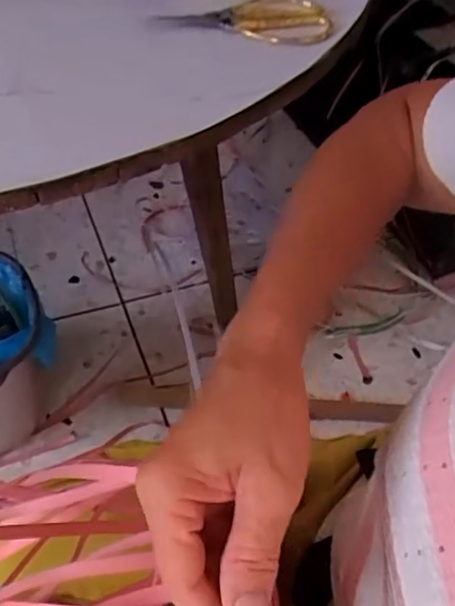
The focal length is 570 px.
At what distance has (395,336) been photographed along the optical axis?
1.137 m

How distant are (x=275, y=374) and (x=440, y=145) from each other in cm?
18.7

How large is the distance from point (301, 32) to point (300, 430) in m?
0.449

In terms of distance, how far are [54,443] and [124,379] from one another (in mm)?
166

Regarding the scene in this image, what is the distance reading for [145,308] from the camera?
112.2 centimetres

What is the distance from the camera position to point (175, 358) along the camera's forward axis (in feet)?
3.426

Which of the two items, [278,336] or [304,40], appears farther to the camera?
[304,40]

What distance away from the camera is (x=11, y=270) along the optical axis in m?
0.823

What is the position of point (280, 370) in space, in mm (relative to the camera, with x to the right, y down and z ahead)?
(22, 29, 246)

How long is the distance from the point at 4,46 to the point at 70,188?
27.9 cm

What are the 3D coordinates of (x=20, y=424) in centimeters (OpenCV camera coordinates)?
(-34.4, 20.3, 91.3)

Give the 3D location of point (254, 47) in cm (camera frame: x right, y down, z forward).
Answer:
(2.5, -24.3, 54.7)

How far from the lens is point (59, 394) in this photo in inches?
38.25

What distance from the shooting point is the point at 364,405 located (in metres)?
0.995

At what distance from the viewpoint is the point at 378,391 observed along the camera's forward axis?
3.361 ft

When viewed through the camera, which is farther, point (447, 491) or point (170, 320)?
point (170, 320)

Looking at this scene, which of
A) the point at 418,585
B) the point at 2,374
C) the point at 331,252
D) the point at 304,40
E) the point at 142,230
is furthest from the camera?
the point at 142,230

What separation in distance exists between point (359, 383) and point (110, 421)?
1.457 ft

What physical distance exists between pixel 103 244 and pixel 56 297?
180 mm

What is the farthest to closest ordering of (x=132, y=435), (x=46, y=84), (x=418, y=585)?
(x=132, y=435)
(x=46, y=84)
(x=418, y=585)

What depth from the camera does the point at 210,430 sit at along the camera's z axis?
0.232 metres

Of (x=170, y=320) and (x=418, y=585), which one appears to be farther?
(x=170, y=320)

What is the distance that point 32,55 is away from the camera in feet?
1.937
